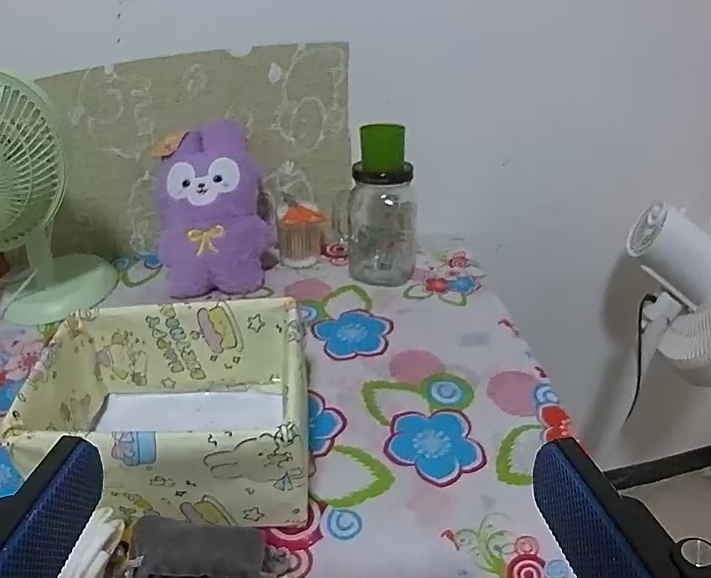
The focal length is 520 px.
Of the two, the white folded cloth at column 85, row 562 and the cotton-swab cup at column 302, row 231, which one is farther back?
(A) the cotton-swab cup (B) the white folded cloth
(A)
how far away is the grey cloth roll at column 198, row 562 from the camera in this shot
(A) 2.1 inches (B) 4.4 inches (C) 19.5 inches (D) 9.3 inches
(D)
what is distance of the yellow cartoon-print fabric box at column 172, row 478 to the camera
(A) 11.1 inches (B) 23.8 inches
(A)
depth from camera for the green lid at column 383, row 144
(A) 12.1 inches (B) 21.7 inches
(B)
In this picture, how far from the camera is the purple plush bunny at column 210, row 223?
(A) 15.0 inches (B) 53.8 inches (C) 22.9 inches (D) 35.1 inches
(C)
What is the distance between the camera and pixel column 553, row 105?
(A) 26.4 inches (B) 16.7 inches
(A)
